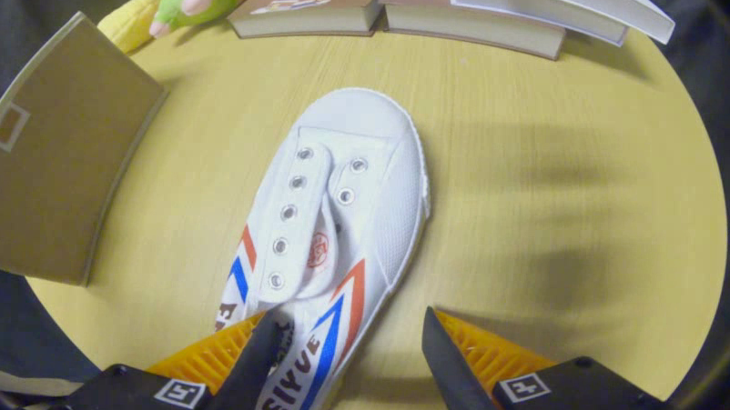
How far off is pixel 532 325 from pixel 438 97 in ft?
0.644

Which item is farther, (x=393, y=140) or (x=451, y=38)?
(x=451, y=38)

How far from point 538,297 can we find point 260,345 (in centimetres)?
16.2

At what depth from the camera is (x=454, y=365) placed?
0.307 ft

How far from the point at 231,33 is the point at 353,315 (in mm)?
390

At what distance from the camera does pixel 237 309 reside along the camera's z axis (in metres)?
0.140

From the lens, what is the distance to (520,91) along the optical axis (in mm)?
200

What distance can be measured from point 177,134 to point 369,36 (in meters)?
0.219

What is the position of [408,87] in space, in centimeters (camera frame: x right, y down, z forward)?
(3.5, -10.6, 21.8)

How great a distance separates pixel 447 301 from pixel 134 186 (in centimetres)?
31.1

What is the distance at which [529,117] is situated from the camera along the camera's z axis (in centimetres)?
19.2

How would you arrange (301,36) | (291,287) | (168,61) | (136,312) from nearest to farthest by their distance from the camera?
(291,287) < (136,312) < (301,36) < (168,61)

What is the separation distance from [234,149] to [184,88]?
0.490 feet

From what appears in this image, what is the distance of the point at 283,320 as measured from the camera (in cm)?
14.0

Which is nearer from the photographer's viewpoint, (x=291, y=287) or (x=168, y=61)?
(x=291, y=287)

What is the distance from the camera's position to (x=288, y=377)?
12.3cm

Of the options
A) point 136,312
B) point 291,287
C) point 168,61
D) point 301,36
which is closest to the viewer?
point 291,287

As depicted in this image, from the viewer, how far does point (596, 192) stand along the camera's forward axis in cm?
16.6

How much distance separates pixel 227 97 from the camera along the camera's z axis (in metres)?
0.253

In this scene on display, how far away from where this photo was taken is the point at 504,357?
9.1cm

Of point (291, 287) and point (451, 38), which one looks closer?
point (291, 287)

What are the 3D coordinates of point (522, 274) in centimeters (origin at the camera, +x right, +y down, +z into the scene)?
(9.9, 4.9, 16.4)

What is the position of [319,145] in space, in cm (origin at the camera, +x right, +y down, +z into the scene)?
(-2.4, -3.7, 15.6)
